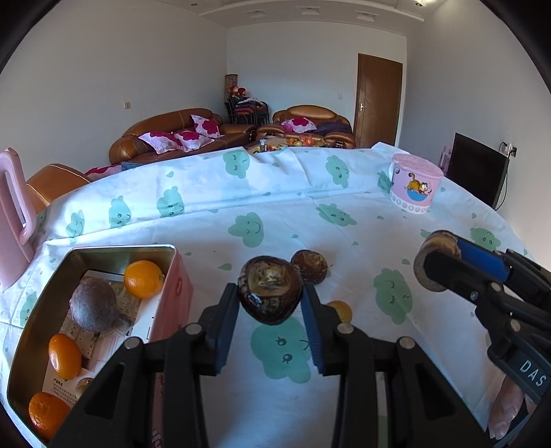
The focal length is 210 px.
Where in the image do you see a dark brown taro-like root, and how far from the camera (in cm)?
(270, 287), 10.8 cm

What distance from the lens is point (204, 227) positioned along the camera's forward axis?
26.6cm

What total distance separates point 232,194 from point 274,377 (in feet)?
0.83

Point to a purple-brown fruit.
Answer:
(92, 303)

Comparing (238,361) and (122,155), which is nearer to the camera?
(238,361)

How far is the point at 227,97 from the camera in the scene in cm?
334.9

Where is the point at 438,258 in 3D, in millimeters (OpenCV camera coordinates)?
(94, 13, 89)

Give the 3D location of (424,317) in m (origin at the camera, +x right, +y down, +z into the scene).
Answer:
(0.148, 0.078, 0.150)

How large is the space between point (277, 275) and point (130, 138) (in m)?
2.46

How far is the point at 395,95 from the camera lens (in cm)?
279.4

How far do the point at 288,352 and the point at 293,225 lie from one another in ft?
0.54

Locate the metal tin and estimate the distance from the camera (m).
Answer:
(120,249), 0.167 m

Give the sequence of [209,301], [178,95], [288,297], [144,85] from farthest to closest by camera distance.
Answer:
[178,95] > [144,85] > [209,301] > [288,297]

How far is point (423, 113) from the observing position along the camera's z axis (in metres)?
2.23

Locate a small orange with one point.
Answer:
(340, 310)

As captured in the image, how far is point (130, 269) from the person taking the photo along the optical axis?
0.16 meters

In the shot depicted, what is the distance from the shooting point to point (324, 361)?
6.5 cm

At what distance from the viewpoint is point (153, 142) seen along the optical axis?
5.810 ft

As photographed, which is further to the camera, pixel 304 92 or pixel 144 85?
pixel 304 92

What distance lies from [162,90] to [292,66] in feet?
7.94

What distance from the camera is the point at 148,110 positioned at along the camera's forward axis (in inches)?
81.32
